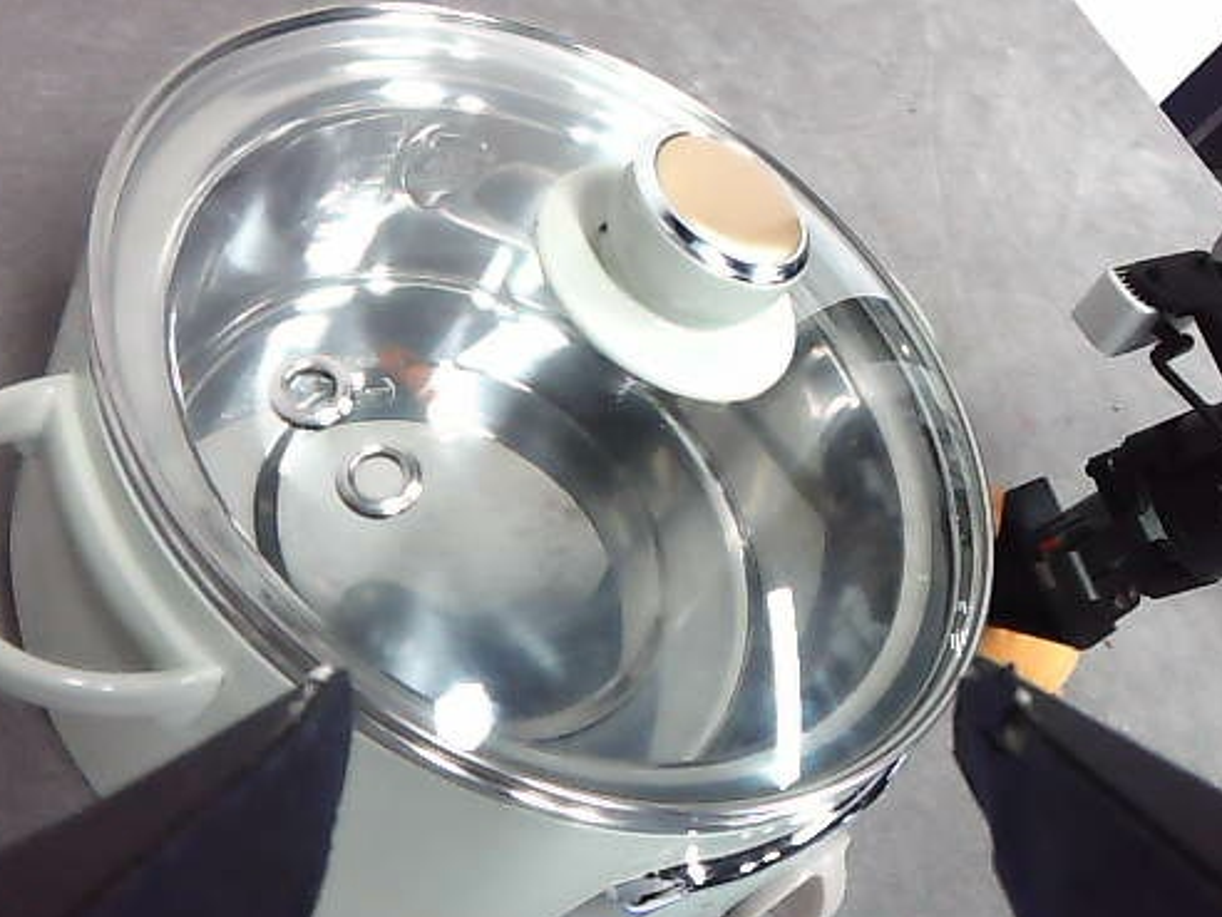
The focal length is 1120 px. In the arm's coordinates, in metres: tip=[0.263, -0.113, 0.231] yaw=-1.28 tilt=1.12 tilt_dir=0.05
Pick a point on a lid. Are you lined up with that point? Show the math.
Lid: pixel (530, 416)
Going straight down, the gripper lands: below the picture
Gap right in the picture ≈ 0.040 m
Gap up in the picture ≈ 0.219 m
Picture right, in the arm's axes = (cos(yaw), sin(yaw)) = (cos(-1.28), sin(-1.28)) = (0.287, -0.958)
Picture up, in the arm's axes = (-sin(yaw), cos(yaw)) = (0.958, 0.287)
Move = gap right × picture right + gap up × picture up = 0.040 × (0.287, -0.958) + 0.219 × (0.958, 0.287) = (0.221, 0.025) m
Target = tip + move = (0.263, -0.113) + (0.221, 0.025) = (0.484, -0.088) m
Distance to move = √(0.221² + 0.025²) = 0.222 m
Lined up (within 0.02 m)? 0.222 ≥ 0.02, so no
